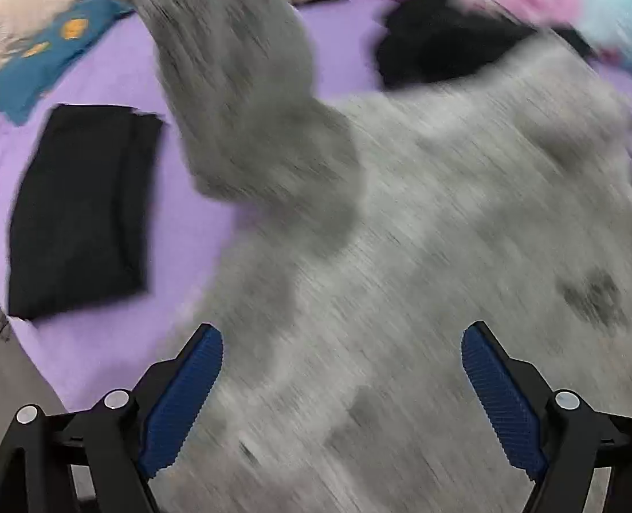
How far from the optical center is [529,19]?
501 mm

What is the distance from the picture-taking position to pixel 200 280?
0.392 m

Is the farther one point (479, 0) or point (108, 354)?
point (479, 0)

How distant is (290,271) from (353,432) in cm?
16.9

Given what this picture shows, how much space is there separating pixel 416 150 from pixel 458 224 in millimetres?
101

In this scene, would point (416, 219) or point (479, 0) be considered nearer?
point (416, 219)

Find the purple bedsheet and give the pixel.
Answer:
(119,347)

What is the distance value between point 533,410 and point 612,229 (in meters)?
0.362

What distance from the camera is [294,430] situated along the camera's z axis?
0.969 ft

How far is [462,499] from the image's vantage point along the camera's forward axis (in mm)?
242

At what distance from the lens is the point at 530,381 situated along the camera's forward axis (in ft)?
0.251

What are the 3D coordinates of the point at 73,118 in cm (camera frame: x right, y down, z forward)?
(-45.6, -24.5, 50.2)

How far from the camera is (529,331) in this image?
28.0 centimetres

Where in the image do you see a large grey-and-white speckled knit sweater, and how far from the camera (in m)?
(435,255), 0.330 m

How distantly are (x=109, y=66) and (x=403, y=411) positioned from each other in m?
0.976

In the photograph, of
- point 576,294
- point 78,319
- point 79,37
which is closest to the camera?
point 576,294

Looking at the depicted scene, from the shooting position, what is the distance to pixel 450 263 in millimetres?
324

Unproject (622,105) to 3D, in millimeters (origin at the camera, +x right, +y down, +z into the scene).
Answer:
(368, -180, 273)

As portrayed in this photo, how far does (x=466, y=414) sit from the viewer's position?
277 mm
